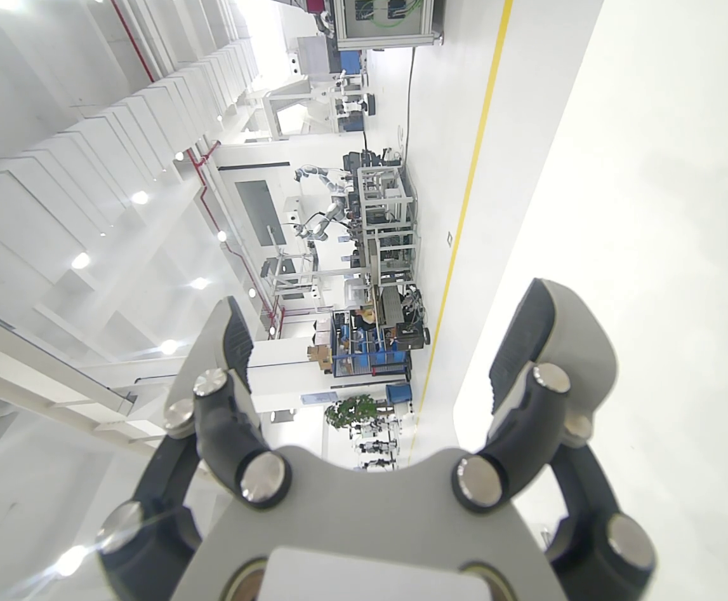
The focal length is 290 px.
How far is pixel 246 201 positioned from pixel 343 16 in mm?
5494

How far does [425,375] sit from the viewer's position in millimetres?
4762

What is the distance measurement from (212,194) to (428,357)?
5978mm

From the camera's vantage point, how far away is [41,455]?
4146mm

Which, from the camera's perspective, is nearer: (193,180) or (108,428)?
(108,428)

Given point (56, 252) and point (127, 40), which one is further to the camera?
point (127, 40)

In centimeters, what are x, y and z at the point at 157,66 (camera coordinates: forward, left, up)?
(464.7, 352.7, 401.3)

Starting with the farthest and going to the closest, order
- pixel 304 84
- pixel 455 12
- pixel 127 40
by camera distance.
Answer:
pixel 304 84
pixel 127 40
pixel 455 12

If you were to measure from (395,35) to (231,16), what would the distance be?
18.545 ft

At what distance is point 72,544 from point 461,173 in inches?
272.94

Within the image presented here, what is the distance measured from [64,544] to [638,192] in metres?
6.768

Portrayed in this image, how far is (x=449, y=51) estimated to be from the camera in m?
2.297

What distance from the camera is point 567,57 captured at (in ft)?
3.646

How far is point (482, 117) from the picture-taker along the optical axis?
1.919 m

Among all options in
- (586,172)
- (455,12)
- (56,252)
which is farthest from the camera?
(56,252)

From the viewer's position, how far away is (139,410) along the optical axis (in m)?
5.239

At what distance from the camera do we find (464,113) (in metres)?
2.152

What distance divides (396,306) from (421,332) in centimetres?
64.6

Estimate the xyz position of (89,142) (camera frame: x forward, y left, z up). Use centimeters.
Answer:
(348.2, 339.0, 197.2)

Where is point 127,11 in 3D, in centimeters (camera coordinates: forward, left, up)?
(411.8, 363.4, 445.9)

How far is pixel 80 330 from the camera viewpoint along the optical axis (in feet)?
13.494

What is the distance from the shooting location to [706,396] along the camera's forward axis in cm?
18.3

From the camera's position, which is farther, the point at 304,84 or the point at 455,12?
the point at 304,84
